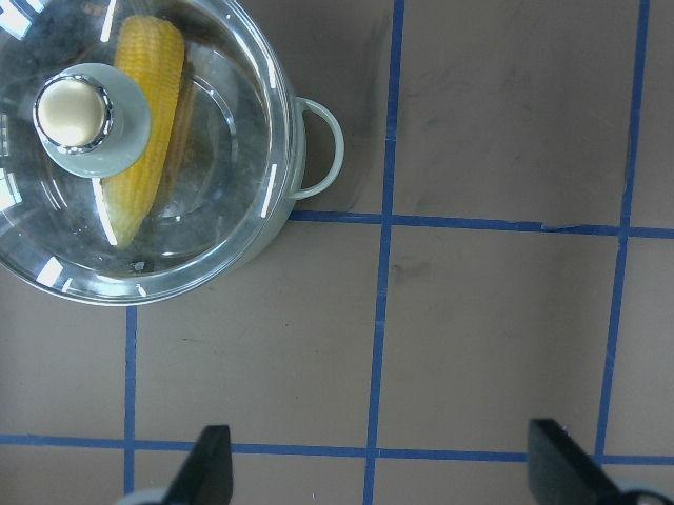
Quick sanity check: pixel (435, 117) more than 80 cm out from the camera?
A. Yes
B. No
B.
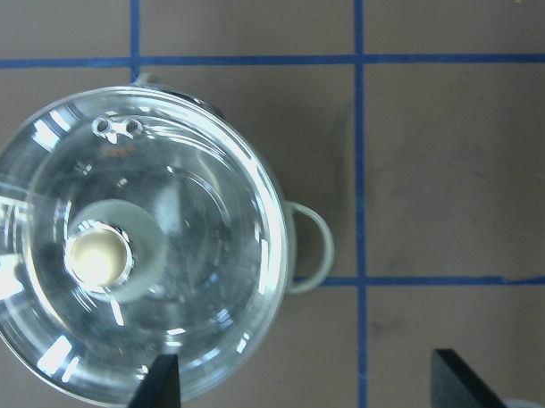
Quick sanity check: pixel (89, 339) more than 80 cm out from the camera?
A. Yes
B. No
B.
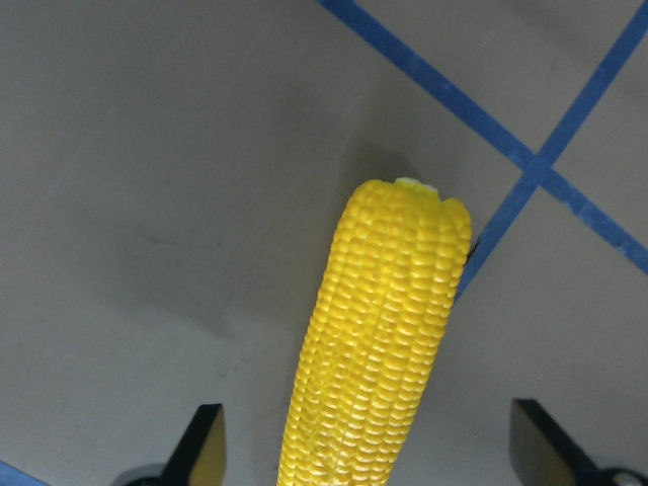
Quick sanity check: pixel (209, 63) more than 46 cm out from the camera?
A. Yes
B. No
B.
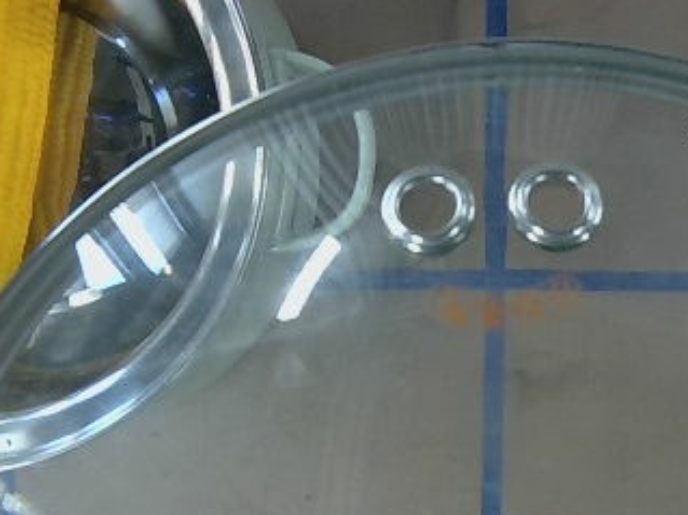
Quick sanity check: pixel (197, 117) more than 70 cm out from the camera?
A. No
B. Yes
A.
